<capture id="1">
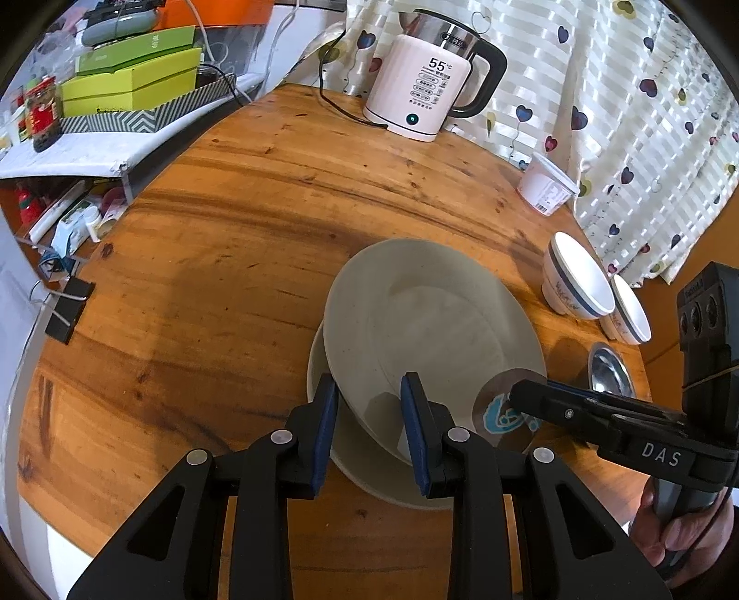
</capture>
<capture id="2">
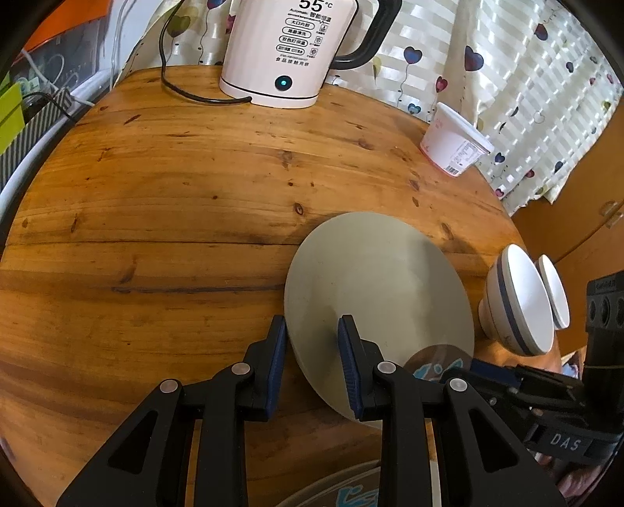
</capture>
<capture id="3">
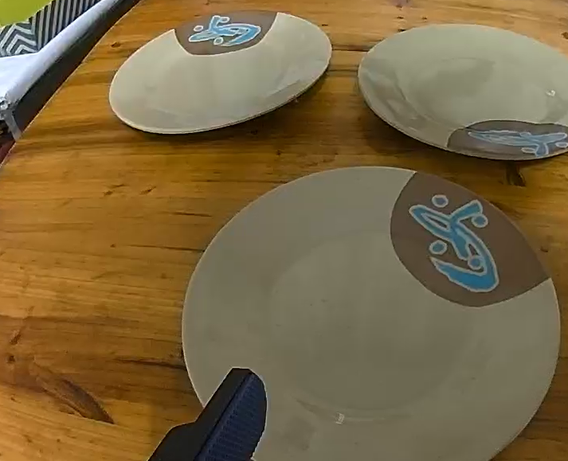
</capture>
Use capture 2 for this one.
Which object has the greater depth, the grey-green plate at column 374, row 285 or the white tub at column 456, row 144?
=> white tub
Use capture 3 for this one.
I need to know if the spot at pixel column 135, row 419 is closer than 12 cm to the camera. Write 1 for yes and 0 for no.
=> 0
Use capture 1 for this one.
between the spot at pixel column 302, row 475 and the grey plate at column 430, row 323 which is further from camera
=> grey plate at column 430, row 323
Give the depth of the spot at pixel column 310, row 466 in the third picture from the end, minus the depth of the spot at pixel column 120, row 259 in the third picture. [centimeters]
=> -16.8
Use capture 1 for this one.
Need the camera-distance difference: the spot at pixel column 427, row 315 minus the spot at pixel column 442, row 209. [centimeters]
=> -14.2
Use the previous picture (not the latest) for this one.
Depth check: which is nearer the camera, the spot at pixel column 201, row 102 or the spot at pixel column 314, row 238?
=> spot at pixel column 314, row 238
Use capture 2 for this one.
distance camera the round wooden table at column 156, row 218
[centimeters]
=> 13.5
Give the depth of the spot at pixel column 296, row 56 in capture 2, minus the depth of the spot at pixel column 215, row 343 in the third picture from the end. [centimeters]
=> 4.5
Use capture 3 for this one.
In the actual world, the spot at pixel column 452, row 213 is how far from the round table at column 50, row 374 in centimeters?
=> 20.1
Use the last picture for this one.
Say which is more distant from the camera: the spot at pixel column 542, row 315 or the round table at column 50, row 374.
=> round table at column 50, row 374
